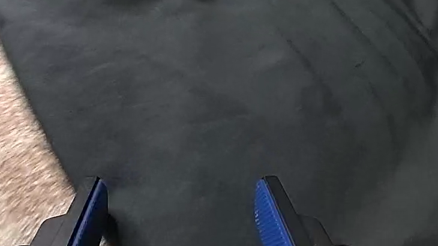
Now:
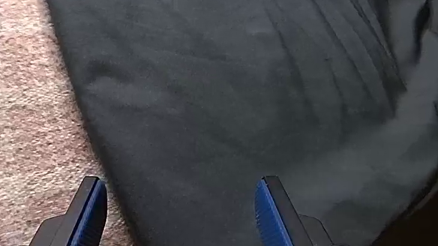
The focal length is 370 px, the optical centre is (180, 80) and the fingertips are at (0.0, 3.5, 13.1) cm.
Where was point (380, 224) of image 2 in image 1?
out of view
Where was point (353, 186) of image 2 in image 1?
[418, 218]
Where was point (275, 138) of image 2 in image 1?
[323, 190]
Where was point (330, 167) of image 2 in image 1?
[390, 202]
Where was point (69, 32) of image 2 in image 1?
[63, 144]
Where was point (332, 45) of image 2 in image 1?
[359, 45]
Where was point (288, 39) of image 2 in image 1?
[310, 56]
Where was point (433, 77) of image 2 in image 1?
out of view
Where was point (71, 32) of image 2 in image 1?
[65, 142]
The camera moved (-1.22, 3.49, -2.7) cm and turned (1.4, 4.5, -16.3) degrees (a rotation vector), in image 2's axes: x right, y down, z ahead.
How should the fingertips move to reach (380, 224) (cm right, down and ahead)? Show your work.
Same point in image 1: out of view, so can't triangulate
Estimated depth ≈ 14.2 cm
Right of the camera ≈ 9.2 cm
Down from the camera ≈ 6.6 cm
Offset = (right, down, depth) - fingertips = (9.2, 6.6, 14.2) - (0.0, 3.5, 13.1) = (9.2, 3.1, 1.1) cm
Between the fingers? no
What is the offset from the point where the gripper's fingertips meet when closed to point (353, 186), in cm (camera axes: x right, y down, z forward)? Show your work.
Same point in image 1: (418, 218)
Lens distortion: too large to triangulate
Estimated depth ≈ 15.8 cm
Right of the camera ≈ 8.3 cm
Down from the camera ≈ 5.1 cm
Offset = (right, down, depth) - fingertips = (8.3, 5.1, 15.8) - (0.0, 3.5, 13.1) = (8.3, 1.6, 2.7) cm
Between the fingers? no
